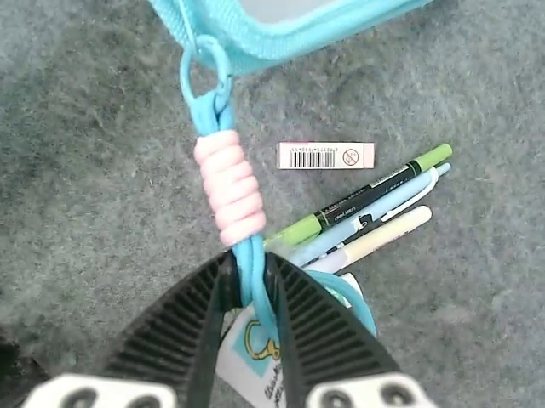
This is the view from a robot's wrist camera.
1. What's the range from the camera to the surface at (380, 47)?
24.5 cm.
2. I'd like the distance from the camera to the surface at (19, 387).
22.1 cm.
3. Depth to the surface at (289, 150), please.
23.3 cm.
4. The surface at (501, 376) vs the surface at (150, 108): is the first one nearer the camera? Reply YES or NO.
NO.
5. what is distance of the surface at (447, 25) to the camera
25.2 cm.
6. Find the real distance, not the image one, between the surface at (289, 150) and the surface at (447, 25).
13.4 cm.
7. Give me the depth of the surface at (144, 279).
23.6 cm.
